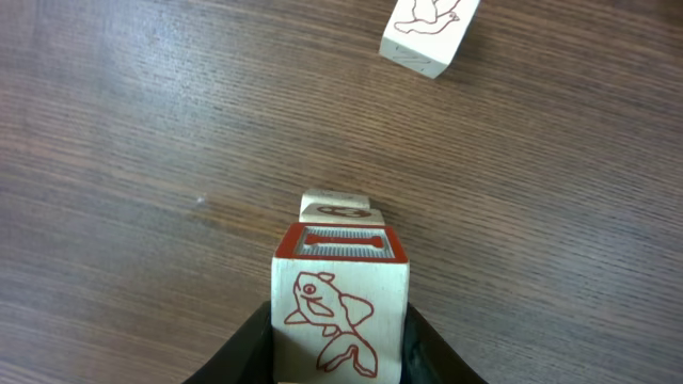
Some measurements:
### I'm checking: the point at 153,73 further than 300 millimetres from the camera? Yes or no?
No

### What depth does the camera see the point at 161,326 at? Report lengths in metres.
0.198

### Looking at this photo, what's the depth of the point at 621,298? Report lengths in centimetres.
18.0

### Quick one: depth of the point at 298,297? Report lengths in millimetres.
82

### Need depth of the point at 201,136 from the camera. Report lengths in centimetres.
18.4

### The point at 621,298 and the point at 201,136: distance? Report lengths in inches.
9.4

